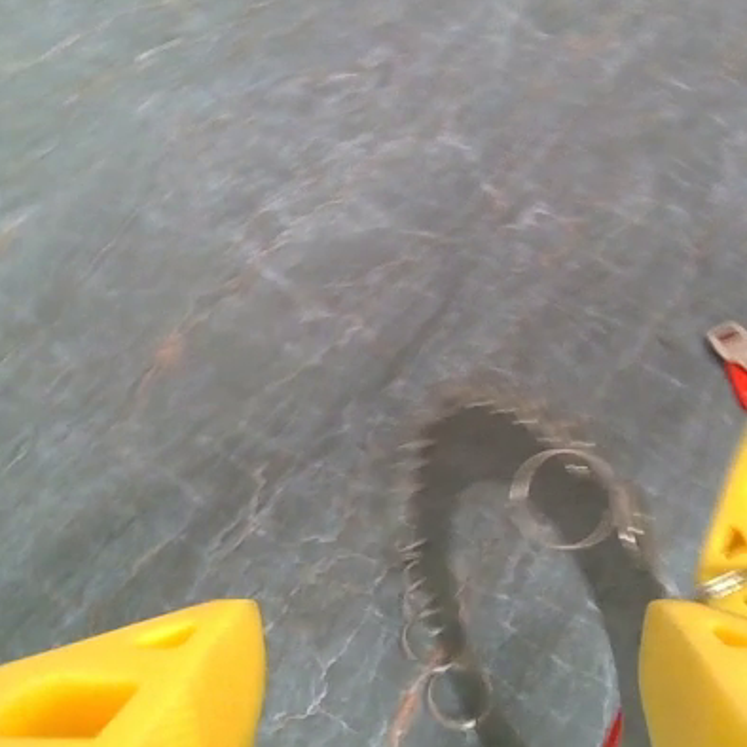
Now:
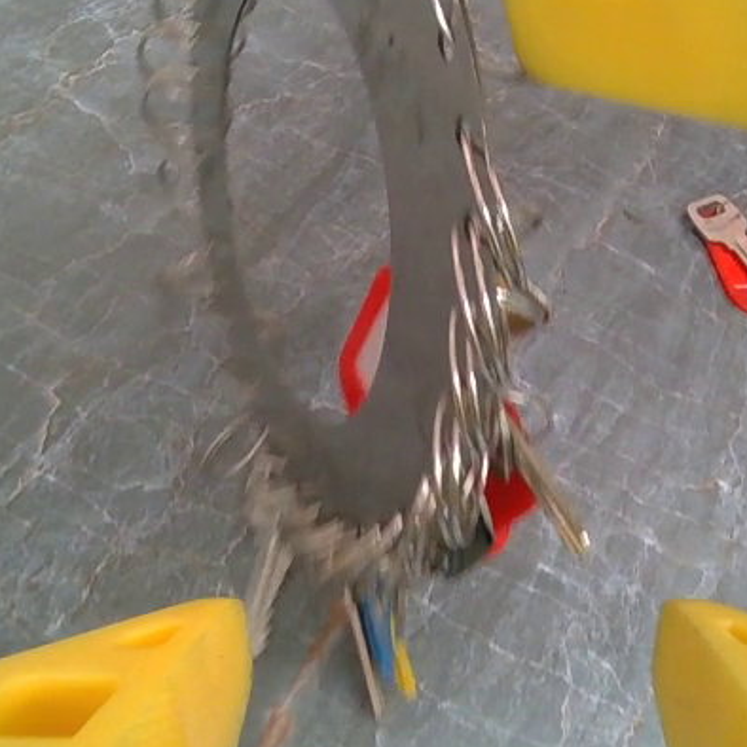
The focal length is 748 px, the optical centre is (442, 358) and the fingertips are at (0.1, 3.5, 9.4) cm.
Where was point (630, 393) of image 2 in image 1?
[660, 479]
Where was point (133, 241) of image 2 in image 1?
[307, 370]
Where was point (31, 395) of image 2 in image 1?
[246, 476]
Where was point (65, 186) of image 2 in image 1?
[261, 332]
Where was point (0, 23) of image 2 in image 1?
[213, 217]
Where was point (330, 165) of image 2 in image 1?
[438, 311]
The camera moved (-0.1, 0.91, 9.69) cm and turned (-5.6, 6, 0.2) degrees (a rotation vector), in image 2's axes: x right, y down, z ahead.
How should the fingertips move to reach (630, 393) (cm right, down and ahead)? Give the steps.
In image 1: (660, 479)
Lens distortion: small
Without the rotation = (660, 479) rotated by (5.6, -6, -0.2) degrees = (576, 402)
Disparity in x = 576 - 630 = -54 px
Pixels from centre = 576 - 442 = 134 px
Depth = (focal length * move right - pixels from centre * move ahead) / disparity = (748 * (-0.1) - 134 * 9.69) / (-54) = (-74.8 - 1298.46) / (-54) = -1373.26 / (-54) = 25.4 cm
Right of the camera = (x - centre x) * depth / focal length = (630 - 442) * 25.4 / 748 = 6.4 cm
Down from the camera = (y - centre y) * depth / focal length = (393 - 358) * 25.4 / 748 = 1.2 cm
Offset = (right, down, depth) - fingertips = (6.4, 1.2, 25.4) - (0.1, 3.5, 9.4) = (6.3, -2.3, 16.0) cm
If I closed now, would that point be between the fingertips? no
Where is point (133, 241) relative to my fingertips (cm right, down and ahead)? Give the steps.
In image 1: (307, 370)
Lens distortion: small
Without the rotation = (307, 370) rotated by (5.6, -6, -0.2) degrees = (224, 297)
Disparity in x = 224 - 133 = 91 px
Pixels from centre = 224 - 442 = -218 px
Depth = (focal length * move right - pixels from centre * move ahead) / disparity = (748 * (-0.1) - (-218) * 9.69) / 91 = (-74.8 - (-2112.42)) / 91 = 2037.62 / 91 = 22.4 cm
Right of the camera = (x - centre x) * depth / focal length = (133 - 442) * 22.4 / 748 = -9.3 cm
Down from the camera = (y - centre y) * depth / focal length = (241 - 358) * 22.4 / 748 = -3.5 cm
Offset = (right, down, depth) - fingertips = (-9.3, -3.5, 22.4) - (0.1, 3.5, 9.4) = (-9.4, -7.0, 13.0) cm
If I closed now, would that point be between the fingertips? no
